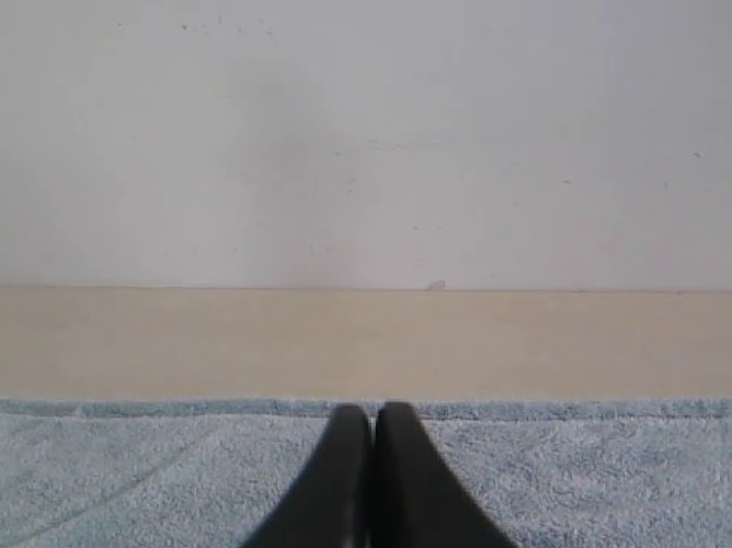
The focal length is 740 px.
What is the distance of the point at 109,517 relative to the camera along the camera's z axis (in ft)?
1.56

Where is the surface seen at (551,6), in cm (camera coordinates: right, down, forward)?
(15.0, -21.6, 59.9)

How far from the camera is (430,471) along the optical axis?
9.4 centimetres

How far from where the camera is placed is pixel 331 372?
614 mm

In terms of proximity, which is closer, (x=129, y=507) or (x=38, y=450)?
(x=129, y=507)

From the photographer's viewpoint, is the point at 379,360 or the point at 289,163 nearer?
the point at 379,360

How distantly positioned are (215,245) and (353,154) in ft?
0.65

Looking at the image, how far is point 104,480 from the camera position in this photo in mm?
518

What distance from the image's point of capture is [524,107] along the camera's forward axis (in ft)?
2.10

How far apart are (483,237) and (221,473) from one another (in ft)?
1.09

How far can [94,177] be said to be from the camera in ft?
2.68

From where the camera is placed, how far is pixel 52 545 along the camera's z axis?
0.46 metres

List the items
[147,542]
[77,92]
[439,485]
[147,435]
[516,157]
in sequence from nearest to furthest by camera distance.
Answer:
1. [439,485]
2. [147,542]
3. [147,435]
4. [516,157]
5. [77,92]

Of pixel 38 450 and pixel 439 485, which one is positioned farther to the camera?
pixel 38 450

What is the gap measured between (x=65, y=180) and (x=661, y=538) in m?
0.70

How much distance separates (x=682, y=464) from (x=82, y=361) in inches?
20.59

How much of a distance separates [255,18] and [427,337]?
33.1 centimetres

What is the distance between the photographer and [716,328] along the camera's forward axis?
1.927 ft

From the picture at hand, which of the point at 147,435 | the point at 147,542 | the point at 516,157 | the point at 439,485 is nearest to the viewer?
the point at 439,485

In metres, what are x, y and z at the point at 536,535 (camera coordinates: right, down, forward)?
(0.093, 0.142, 0.408)

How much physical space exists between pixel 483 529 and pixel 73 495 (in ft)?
1.61

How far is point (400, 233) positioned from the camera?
0.73m

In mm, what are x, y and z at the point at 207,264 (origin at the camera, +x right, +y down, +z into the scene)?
(-174, -10, 819)
